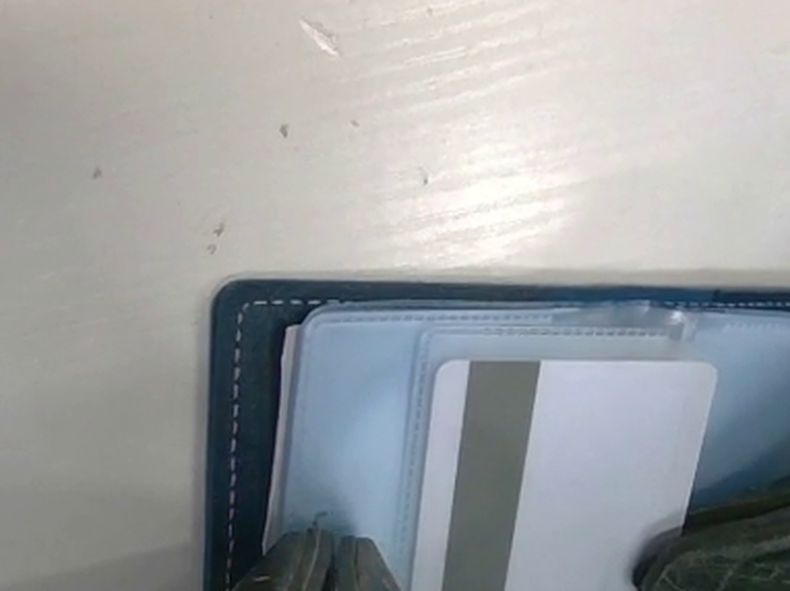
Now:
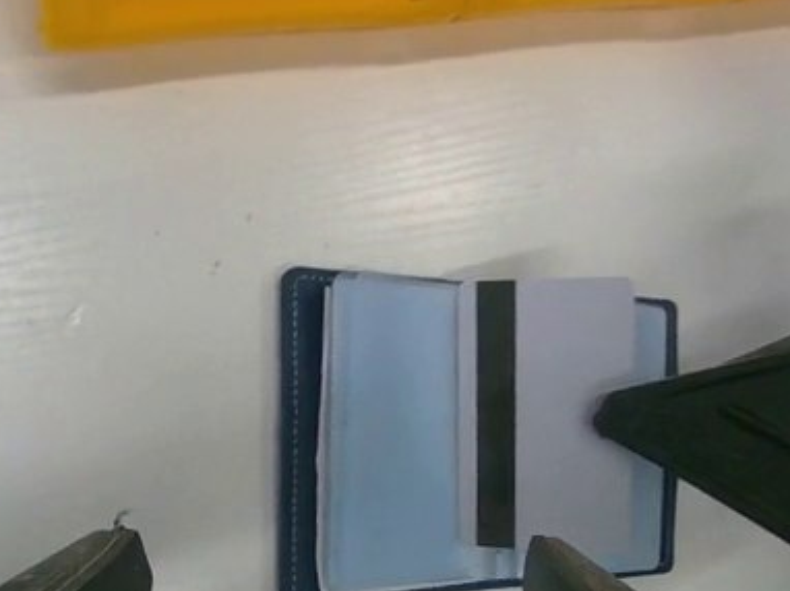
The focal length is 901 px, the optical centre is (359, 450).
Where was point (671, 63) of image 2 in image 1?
out of view
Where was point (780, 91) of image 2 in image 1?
out of view
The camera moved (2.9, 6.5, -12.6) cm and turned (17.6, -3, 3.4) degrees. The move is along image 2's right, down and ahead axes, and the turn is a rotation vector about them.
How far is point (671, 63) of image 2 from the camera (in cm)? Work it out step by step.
Match in image 1: out of view, so can't triangulate
Estimated depth: about 33.7 cm
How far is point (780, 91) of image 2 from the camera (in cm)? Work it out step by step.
Match in image 1: out of view, so can't triangulate
Estimated depth: about 36.4 cm
